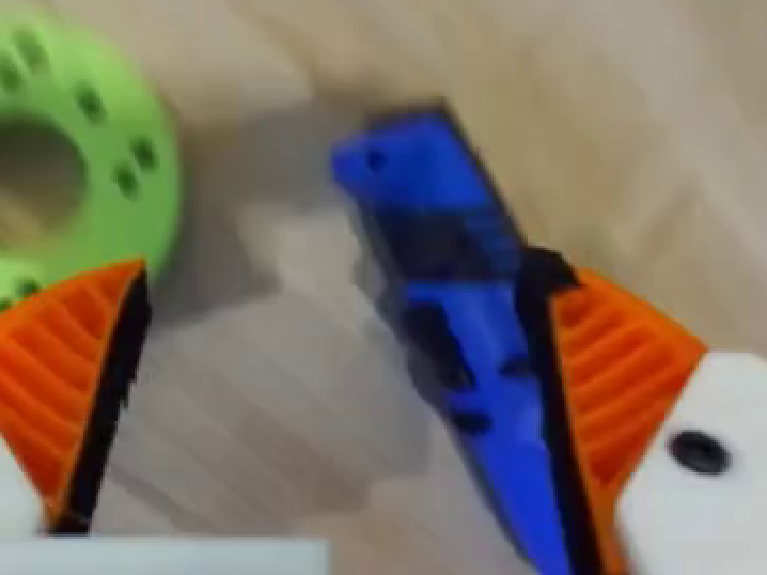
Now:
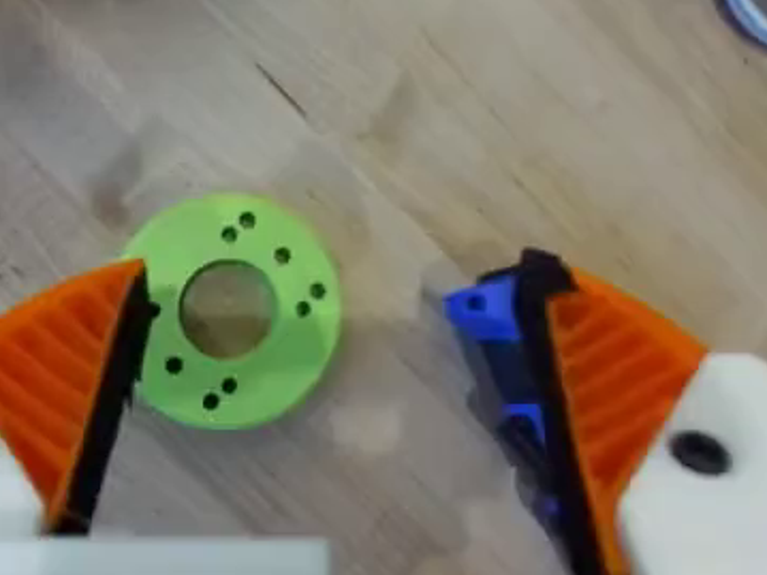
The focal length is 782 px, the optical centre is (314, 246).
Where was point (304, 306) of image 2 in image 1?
[128, 178]
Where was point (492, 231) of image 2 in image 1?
[376, 55]
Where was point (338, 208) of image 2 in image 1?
[172, 31]
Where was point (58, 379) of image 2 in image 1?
on the gripper
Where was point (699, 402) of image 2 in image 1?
on the gripper
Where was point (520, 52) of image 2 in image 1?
out of view
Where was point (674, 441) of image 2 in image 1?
on the gripper
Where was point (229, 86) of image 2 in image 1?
out of view
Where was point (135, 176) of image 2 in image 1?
out of view
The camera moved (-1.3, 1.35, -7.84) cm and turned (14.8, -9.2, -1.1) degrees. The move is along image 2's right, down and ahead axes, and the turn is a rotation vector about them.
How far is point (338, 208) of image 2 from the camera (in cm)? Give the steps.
Same point in image 1: (172, 31)
Lens distortion: small
Corrected for the turn = (172, 31) rotated by (-14.8, 9.2, 1.1) degrees = (305, 239)
Disparity in x = 305 − 338 = -33 px
Pixels from centre = 305 − 314 = -9 px
Depth = (focal length × move right − pixels from centre × move ahead) / disparity = (782 × (-1.3) − (-9) × (-7.84)) / (-33) = (-1016.6 − 70.56) / (-33) = -1087.16 / (-33) = 32.9 cm
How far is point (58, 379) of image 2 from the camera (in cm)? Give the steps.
Same point in image 1: it moves with the camera, so can't triangulate
Depth ≈ 14.1 cm
